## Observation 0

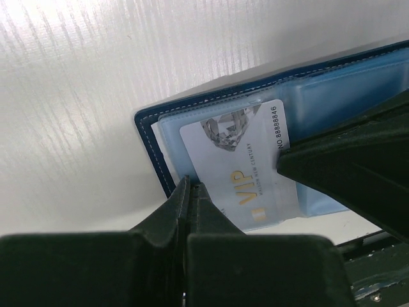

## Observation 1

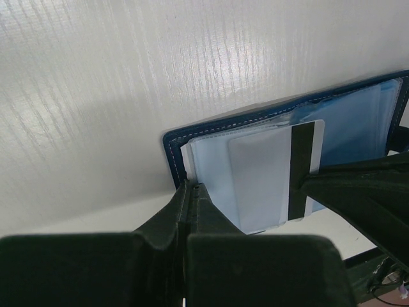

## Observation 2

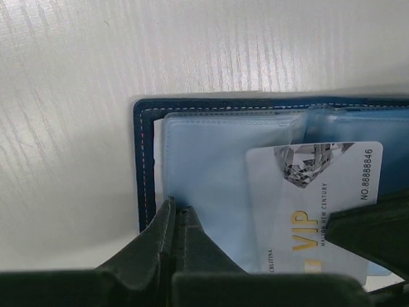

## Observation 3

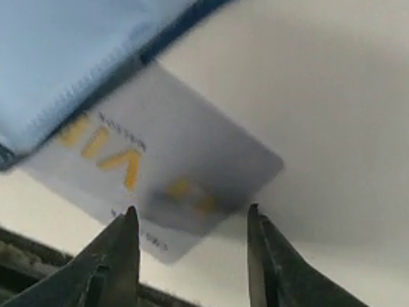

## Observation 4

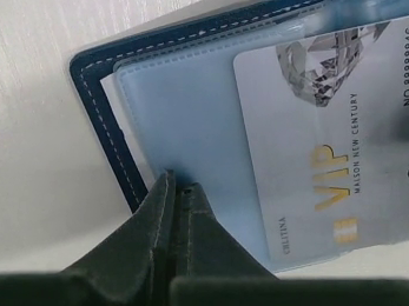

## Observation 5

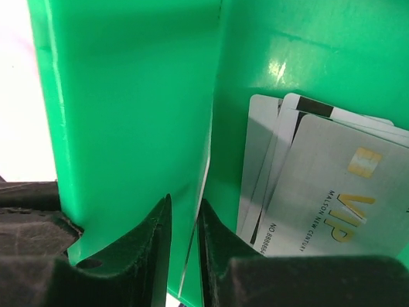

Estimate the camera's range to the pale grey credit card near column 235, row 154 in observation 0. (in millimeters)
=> Estimated at 142mm.
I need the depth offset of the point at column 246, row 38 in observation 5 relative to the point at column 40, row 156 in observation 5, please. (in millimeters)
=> Roughly -153mm.
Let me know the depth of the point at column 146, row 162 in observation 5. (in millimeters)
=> Estimated at 118mm.
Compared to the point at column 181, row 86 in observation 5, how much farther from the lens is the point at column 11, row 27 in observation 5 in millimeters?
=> About 99mm.
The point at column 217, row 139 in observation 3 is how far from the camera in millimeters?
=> Close to 135mm.
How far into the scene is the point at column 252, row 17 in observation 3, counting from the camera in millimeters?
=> 114mm, roughly.
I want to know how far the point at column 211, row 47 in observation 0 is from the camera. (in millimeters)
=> Close to 122mm.
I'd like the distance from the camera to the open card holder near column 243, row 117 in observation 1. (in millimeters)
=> That's 134mm.
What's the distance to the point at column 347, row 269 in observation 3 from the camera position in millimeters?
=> 150mm.
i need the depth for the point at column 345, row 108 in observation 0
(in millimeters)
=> The depth is 136mm.
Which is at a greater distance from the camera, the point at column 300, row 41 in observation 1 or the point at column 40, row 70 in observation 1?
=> The farther one is the point at column 300, row 41 in observation 1.
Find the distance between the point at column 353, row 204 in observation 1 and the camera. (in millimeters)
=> Somewhere near 141mm.
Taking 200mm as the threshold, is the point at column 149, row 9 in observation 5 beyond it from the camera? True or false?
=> False.
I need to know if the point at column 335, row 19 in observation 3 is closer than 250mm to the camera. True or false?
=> True.
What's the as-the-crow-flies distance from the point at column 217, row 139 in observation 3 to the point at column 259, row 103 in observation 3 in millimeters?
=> It's about 15mm.
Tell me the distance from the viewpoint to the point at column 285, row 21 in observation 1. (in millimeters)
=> Approximately 114mm.
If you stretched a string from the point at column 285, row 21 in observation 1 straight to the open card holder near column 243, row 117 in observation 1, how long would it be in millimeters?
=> Approximately 49mm.
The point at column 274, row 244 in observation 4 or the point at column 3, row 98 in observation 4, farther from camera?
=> The point at column 274, row 244 in observation 4, by depth.
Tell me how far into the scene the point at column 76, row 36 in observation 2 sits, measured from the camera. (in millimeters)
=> Somewhere near 116mm.
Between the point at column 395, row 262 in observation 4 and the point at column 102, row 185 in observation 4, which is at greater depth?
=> The point at column 395, row 262 in observation 4 is deeper.
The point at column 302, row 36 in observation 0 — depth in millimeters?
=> Roughly 129mm from the viewpoint.
